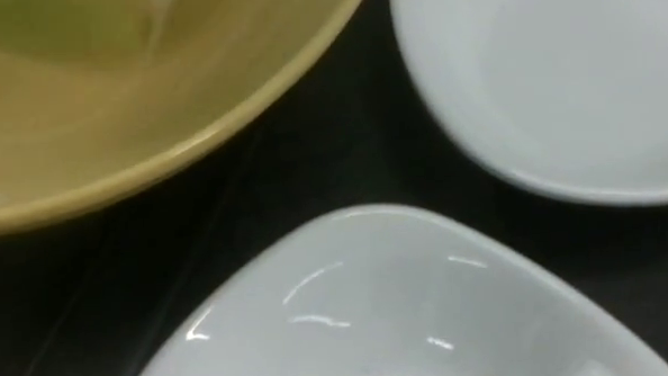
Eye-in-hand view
**Question:** If I'm looking through this camera, how far away is the spot at (595, 21)?
**Answer:** About 32.6cm.

**Question:** Give the depth of the spot at (357, 291) relative to the camera.
**Answer:** About 25.9cm.

**Question:** Judging from the image, how far is the spot at (101, 194) from the spot at (525, 167)?
**Answer:** About 12.4cm.

**Question:** How far into the scene is the spot at (472, 12), counting from the camera?
**Answer:** About 31.8cm.

